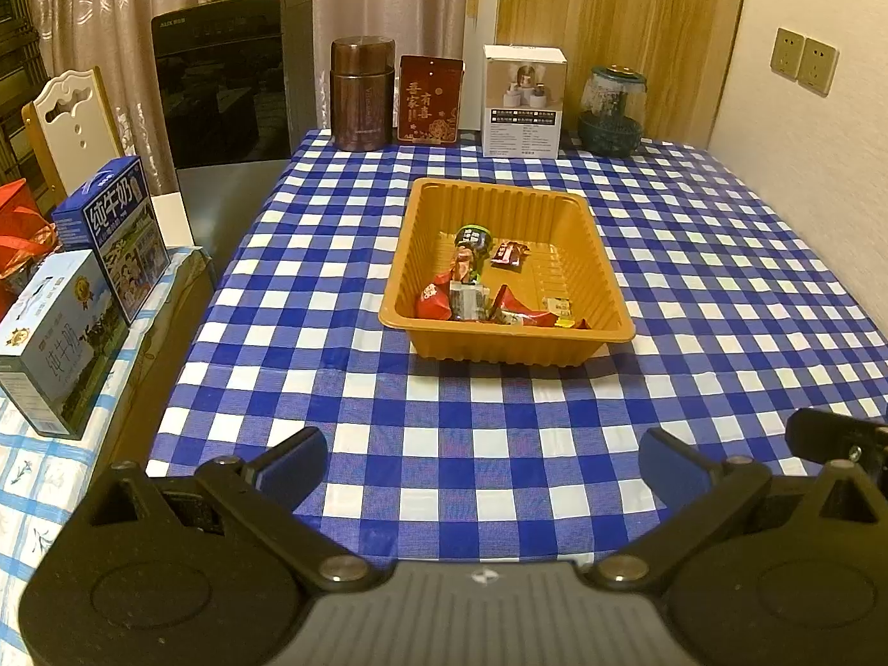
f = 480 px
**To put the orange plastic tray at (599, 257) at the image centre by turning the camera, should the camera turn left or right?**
right

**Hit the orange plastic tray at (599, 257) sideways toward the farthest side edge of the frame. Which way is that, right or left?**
left

